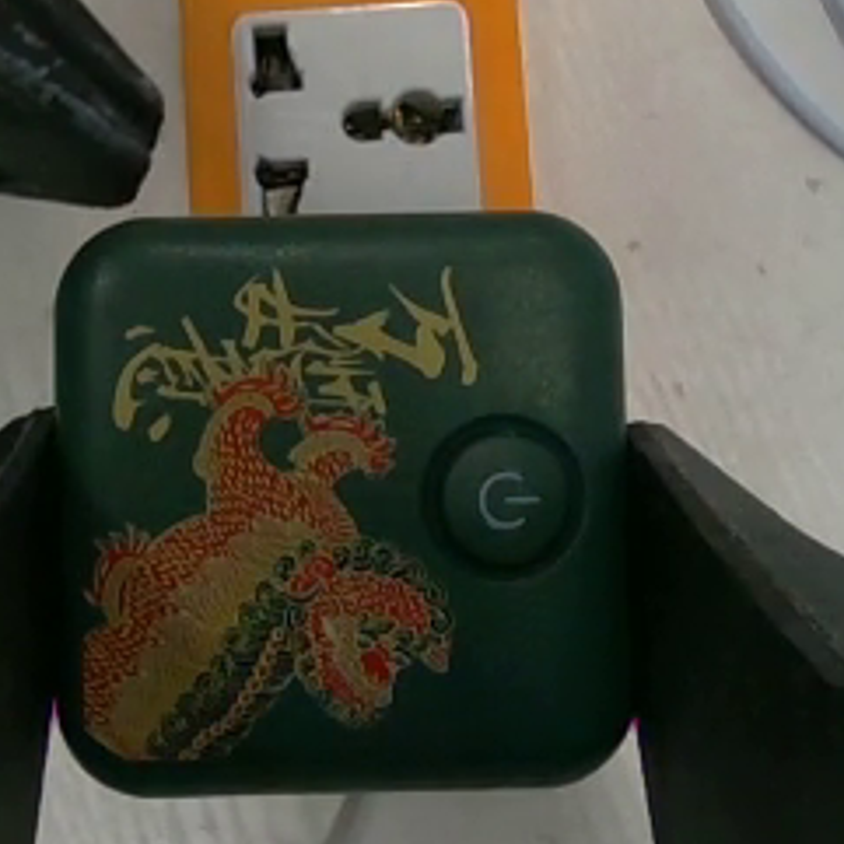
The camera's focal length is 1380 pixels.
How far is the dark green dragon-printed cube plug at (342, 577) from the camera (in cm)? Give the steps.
True span ≈ 5.4 cm
Opposite edges: (335, 217), (347, 788)
Apparent span = √((347 − 335)² + (788 − 217)²) = 571 px
Distance from the camera = focal length × true span ÷ apparent span = 1380 × 5.4 ÷ 571 = 13.1 cm
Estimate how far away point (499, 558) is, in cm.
12.9
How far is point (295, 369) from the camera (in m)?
0.132
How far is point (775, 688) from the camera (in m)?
0.092
